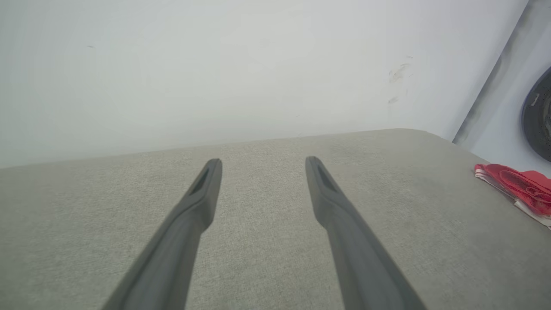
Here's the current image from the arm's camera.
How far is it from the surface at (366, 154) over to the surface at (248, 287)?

The distance is about 32.5 centimeters.

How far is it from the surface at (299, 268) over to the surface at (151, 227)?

The distance is about 17.0 centimeters.

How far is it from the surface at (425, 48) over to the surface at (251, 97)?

The distance is about 61.2 centimeters.

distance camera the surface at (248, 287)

Around 19.1 centimeters.

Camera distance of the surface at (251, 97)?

57.4 centimeters from the camera.

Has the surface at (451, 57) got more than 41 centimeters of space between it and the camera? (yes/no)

yes

